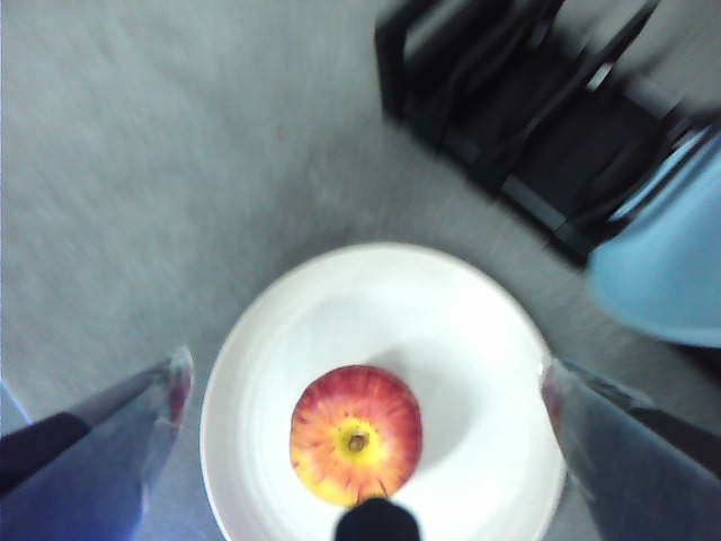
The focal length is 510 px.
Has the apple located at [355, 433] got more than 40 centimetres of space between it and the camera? no
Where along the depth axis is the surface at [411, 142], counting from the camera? 35.2 centimetres
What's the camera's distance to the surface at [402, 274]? 30.4 centimetres
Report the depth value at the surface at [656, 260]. 23.6 centimetres
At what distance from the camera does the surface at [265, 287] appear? 33.1 centimetres
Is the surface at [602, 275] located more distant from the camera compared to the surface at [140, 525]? yes
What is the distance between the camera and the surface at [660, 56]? 34.9 centimetres
